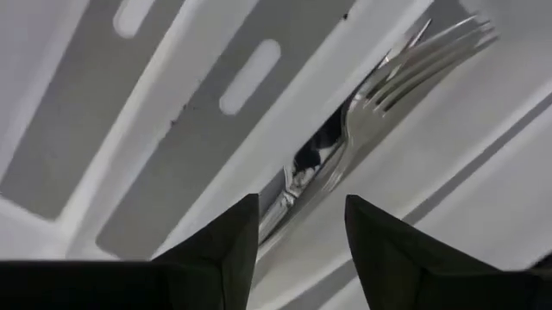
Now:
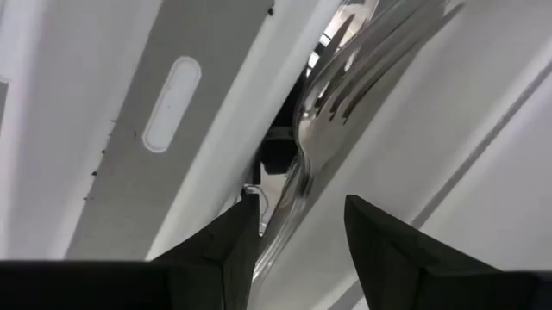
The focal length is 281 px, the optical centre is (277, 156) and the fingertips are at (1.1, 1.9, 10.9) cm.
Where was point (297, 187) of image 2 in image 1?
[335, 162]
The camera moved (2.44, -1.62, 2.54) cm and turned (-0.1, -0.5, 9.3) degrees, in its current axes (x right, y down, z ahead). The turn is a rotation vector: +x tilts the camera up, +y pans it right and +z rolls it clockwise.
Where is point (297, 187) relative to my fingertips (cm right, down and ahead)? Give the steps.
Match in image 1: (335, 162)
Lens distortion: small
Corrected for the turn = (335, 162) rotated by (0.1, 0.5, -9.3) degrees = (338, 152)
Parallax in x = 338 − 297 = 41 px
Pixels from centre = 338 − 277 = 61 px
Depth = (focal length × move right − pixels from centre × move ahead) / parallax = (281 × 2.44 − 61 × 2.54) / 41 = (685.64 − 154.94) / 41 = 530.7 / 41 = 12.9 cm
Right of the camera = (x − centre x) × depth / focal length = (297 − 277) × 12.9 / 281 = 0.9 cm
Down from the camera = (y − centre y) × depth / focal length = (187 − 156) × 12.9 / 281 = 1.4 cm
Offset = (right, down, depth) − fingertips = (0.9, 1.4, 12.9) − (1.1, 1.9, 10.9) = (-0.2, -0.5, 2.0) cm
Is that point where the fingertips would close? no
